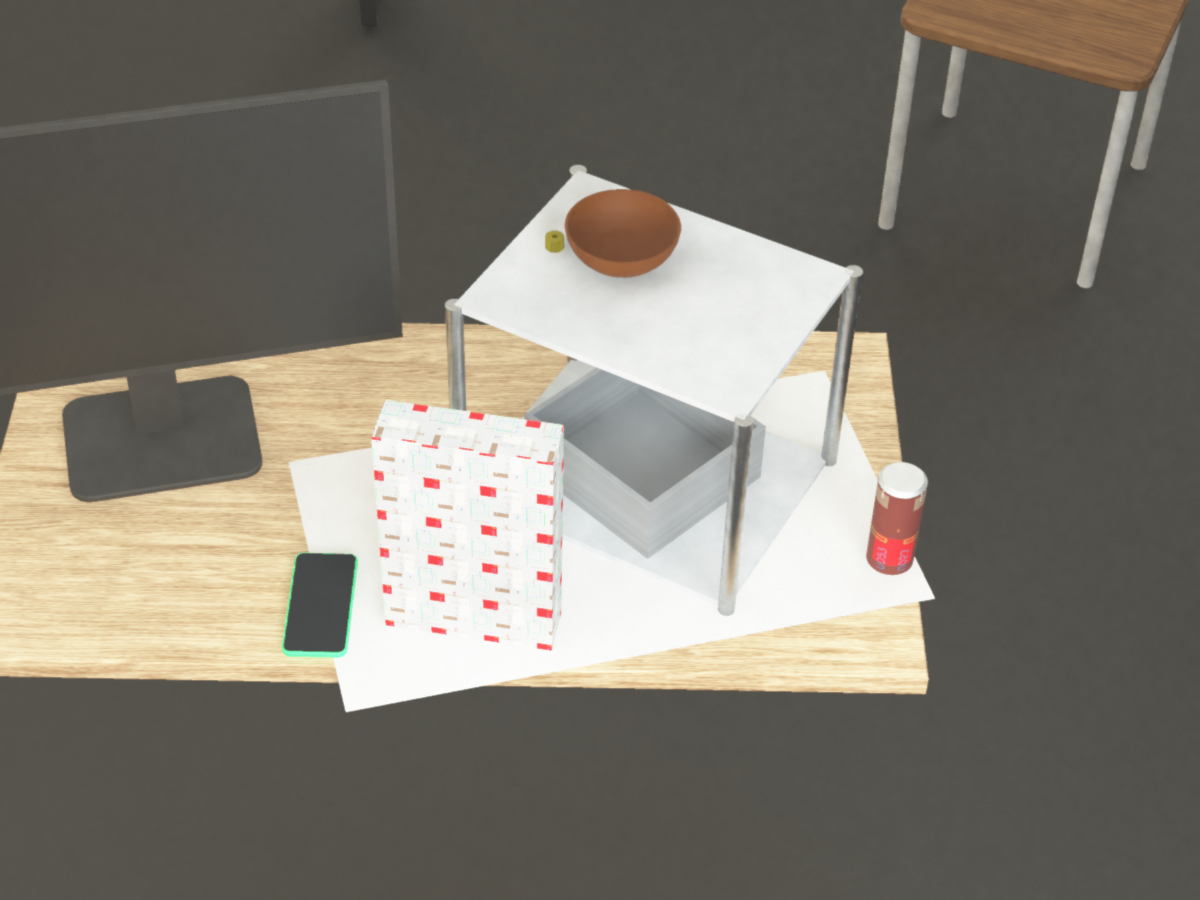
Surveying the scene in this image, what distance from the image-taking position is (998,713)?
332.3cm

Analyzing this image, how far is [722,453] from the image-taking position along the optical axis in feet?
8.12

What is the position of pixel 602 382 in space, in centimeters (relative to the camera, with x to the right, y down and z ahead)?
(0.3, -7.8, 258.3)

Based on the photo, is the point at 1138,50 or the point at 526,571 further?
the point at 1138,50

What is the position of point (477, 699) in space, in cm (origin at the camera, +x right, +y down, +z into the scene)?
(-18.3, 37.3, 332.2)

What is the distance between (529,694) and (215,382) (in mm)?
884

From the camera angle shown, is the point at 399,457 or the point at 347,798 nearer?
the point at 399,457

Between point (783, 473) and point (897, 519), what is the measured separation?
0.21 meters

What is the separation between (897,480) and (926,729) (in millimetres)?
1000

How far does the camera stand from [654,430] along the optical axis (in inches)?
102.77

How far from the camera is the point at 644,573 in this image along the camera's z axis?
8.088 feet

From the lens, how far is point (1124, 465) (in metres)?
3.69

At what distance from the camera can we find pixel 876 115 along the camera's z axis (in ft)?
14.30

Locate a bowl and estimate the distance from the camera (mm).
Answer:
[622,232], 2417 mm

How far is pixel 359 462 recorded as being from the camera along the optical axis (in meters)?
2.58

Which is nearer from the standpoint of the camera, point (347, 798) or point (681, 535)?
point (681, 535)

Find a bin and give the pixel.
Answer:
[643, 457]

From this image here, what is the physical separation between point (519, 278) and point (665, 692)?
112.7 cm

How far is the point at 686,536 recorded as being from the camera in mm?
2497
